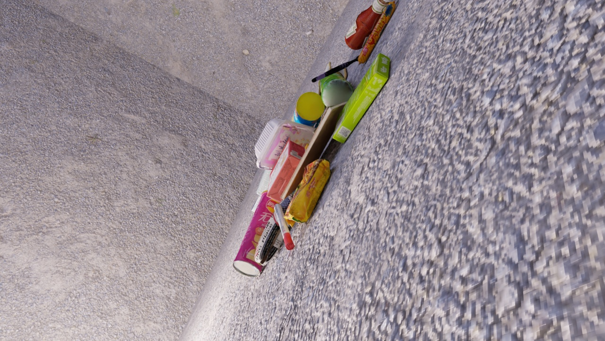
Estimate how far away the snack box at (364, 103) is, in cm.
79.5
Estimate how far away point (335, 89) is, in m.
0.998
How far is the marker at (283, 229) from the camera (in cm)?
84.7
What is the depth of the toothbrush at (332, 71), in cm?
100.9
